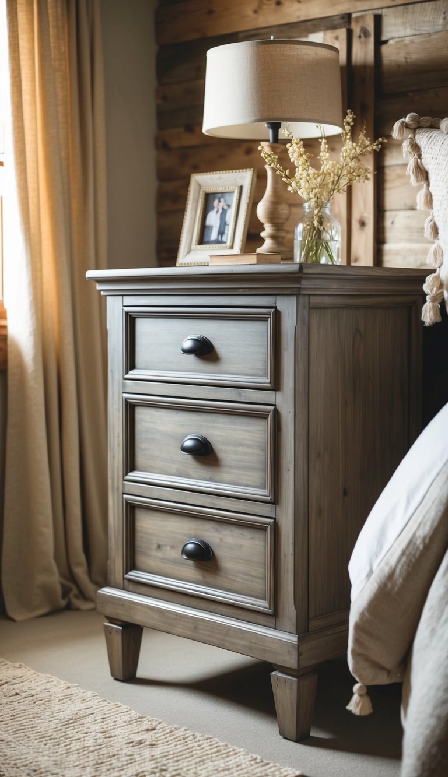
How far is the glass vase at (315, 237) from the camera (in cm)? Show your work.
Opposite edges: (308, 204), (308, 263)
Physical span ≈ 13.9 cm
Apparent span = 263 - 204 = 59 px
Focal length ≈ 880 px
Distance from the camera = focal length · physical span / apparent span = 880 · 13.9 / 59 = 207.3 cm
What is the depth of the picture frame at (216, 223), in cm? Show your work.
Opposite edges: (223, 171), (206, 265)
Physical span ≈ 27.9 cm
Apparent span = √((223 - 206)² + (265 - 171)²) = 96 px
Distance from the camera = focal length · physical span / apparent span = 880 · 27.9 / 96 = 255.8 cm
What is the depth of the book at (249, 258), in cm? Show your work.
Opposite edges: (208, 260), (281, 258)
Physical span ≈ 16.0 cm
Apparent span = √((281 - 208)² + (260 - 258)²) = 73 px
Distance from the camera = focal length · physical span / apparent span = 880 · 16.0 / 73 = 192.9 cm
